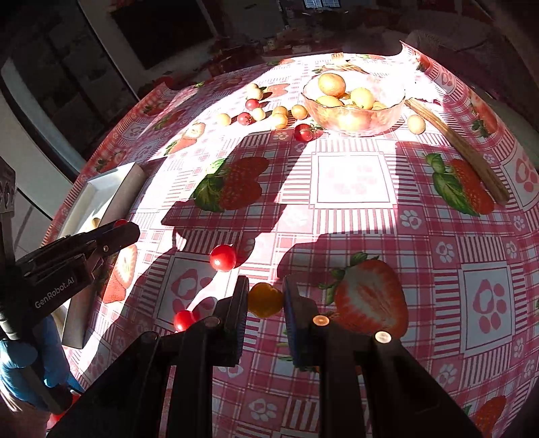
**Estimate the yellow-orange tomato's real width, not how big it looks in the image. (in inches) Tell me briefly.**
About 0.8 inches, judging by the image.

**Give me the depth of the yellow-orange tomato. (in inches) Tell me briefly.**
Roughly 4.4 inches.

